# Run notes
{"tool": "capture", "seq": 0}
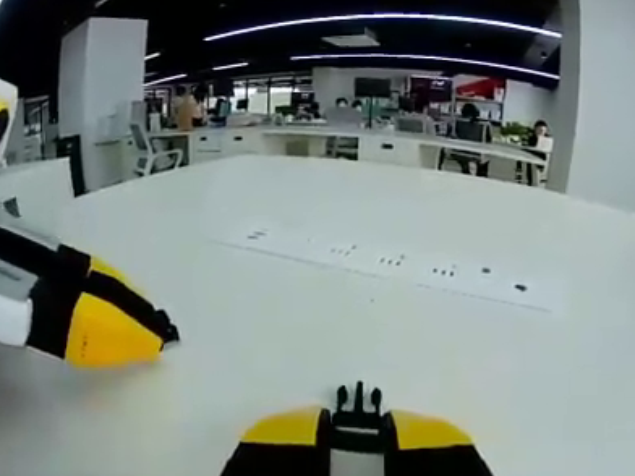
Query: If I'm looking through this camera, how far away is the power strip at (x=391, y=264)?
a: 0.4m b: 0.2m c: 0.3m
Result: c
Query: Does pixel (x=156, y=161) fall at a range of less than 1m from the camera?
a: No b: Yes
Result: a
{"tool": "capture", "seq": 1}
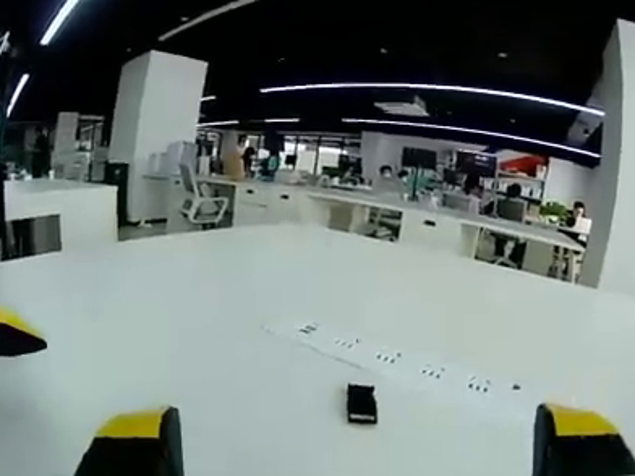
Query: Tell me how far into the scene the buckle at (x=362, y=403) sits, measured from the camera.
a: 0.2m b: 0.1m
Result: a
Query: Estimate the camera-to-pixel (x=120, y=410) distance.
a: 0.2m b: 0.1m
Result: a
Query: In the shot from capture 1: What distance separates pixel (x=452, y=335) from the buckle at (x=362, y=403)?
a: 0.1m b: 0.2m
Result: b
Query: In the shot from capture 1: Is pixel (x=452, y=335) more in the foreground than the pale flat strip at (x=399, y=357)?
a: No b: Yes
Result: a
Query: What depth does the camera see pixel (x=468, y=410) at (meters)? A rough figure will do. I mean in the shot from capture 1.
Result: 0.2m.
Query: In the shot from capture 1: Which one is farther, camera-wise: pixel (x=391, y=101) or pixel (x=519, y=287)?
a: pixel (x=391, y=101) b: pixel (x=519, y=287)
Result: a
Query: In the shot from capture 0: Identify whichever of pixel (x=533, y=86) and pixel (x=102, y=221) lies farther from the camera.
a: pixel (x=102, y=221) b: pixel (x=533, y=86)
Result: b
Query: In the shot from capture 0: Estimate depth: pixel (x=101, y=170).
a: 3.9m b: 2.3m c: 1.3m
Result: a
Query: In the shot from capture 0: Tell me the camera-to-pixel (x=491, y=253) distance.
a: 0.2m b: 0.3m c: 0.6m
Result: b
